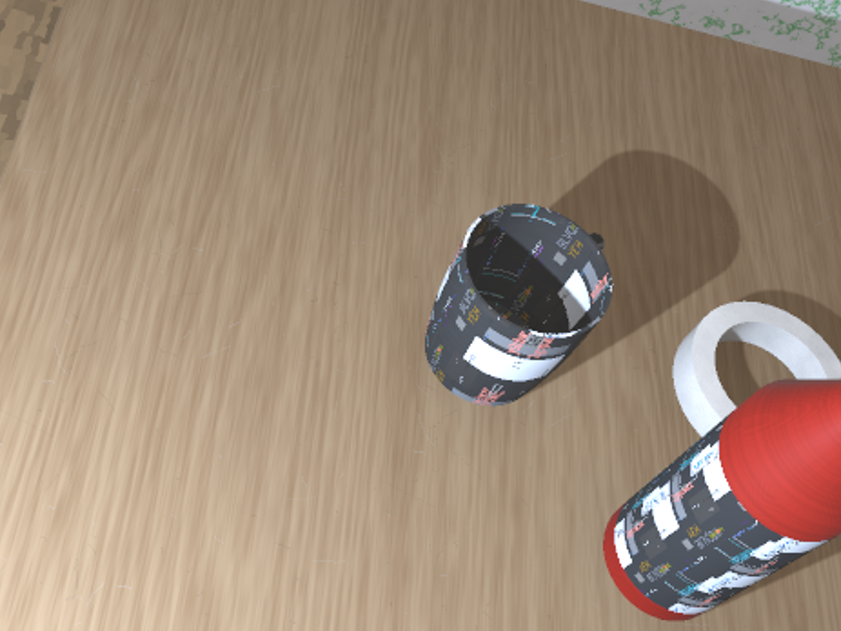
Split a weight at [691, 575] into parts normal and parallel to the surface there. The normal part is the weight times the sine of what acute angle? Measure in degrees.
about 0 deg
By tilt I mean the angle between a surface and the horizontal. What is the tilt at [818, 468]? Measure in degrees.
about 62 deg
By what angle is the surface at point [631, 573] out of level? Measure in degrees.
about 90 deg
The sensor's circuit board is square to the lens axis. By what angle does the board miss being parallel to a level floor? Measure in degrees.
about 35 deg
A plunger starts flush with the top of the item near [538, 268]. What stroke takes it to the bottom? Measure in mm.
about 86 mm
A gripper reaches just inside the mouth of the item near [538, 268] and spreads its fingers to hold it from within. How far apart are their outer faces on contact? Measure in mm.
about 79 mm
